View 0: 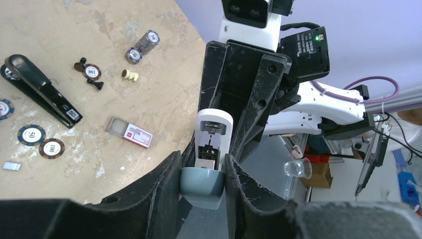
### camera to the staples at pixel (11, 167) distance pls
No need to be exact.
~36 centimetres

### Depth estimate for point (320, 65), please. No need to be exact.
~26 centimetres

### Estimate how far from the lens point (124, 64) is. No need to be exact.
~55 centimetres

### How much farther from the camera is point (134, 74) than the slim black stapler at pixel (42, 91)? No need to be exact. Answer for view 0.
~17 centimetres

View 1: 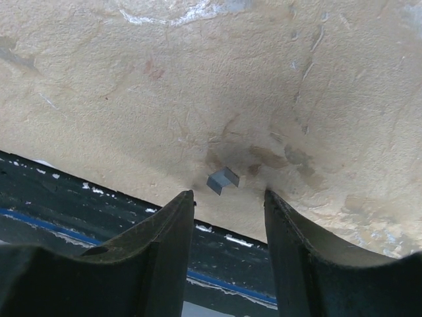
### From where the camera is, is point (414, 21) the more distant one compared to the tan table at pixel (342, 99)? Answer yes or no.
no

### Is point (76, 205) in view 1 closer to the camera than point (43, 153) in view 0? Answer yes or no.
yes

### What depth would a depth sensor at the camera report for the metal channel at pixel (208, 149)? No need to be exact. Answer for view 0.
~16 centimetres

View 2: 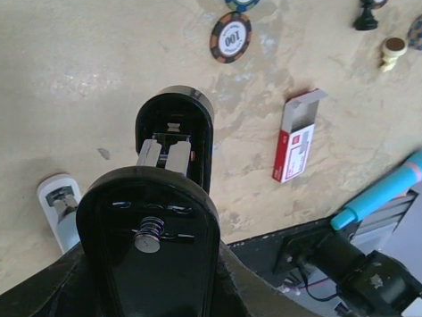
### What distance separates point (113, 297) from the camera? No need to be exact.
~12 centimetres

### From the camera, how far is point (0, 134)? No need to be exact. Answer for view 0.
~36 centimetres

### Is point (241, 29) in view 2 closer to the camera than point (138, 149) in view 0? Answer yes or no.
yes

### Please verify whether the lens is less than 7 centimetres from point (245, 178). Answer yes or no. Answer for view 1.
no

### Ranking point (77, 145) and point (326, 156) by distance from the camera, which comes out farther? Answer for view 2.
point (326, 156)

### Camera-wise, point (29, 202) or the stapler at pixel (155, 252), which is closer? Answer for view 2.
the stapler at pixel (155, 252)

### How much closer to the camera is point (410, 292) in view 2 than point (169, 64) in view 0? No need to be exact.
14 centimetres

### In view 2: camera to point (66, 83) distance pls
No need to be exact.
~24 centimetres

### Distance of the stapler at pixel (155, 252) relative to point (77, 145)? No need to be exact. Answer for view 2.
~19 centimetres

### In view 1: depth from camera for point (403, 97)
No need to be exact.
~10 centimetres

